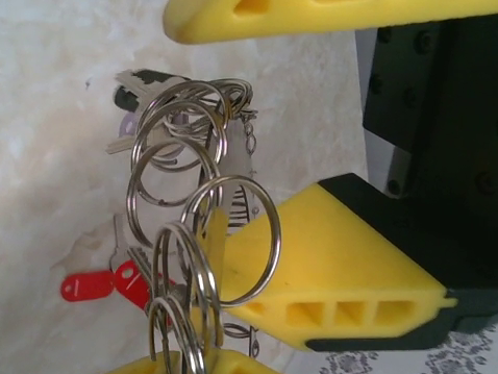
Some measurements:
Could a parallel gripper set to 0.9 centimetres close around the red tag located at (83,287)?
=> No.
